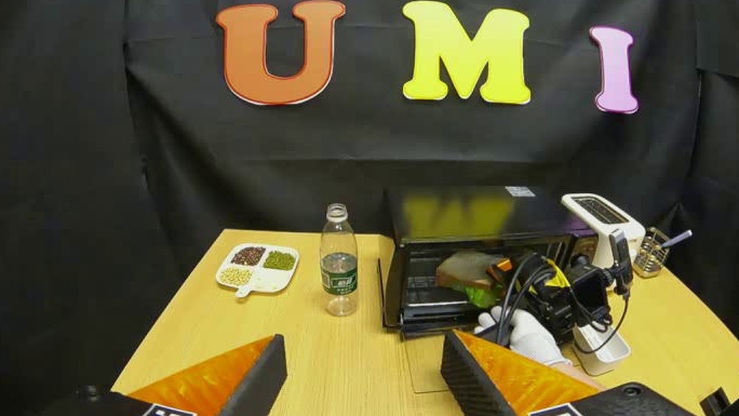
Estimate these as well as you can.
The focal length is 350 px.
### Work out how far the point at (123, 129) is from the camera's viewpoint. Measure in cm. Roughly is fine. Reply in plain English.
From where the picture was taken, the point at (123, 129) is about 64cm away.

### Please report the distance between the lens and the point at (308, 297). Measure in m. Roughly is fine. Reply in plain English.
The range from the camera to the point at (308, 297) is 0.58m.

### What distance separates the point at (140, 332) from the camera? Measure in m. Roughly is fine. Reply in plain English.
The z-distance from the camera to the point at (140, 332) is 0.74m.

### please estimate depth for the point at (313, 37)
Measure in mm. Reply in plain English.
Measured from the camera, the point at (313, 37) is 682mm away.

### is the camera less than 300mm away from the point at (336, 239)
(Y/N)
N.

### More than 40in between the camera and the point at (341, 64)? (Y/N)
N.

